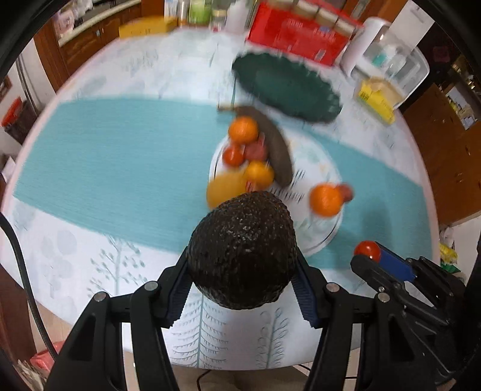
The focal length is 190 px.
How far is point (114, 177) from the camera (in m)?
0.20
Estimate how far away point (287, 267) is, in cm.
8.9
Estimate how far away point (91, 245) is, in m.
0.16
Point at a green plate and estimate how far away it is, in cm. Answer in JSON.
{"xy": [281, 83], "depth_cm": 31.3}
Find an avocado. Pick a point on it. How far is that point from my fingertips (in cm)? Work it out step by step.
Where the fingertips would meet: at (239, 252), depth ≈ 13.1 cm
Avocado: at (243, 249), depth ≈ 8.2 cm
Forward = object depth - fingertip depth = 8.2 - 13.1 = -4.9 cm
Right of the fingertips ≈ 0.2 cm
Down from the fingertips ≈ -1.4 cm
Distance = √(forward² + right² + down²) = √((-4.9)² + 0.2² + (-1.4)²) = 5.1 cm
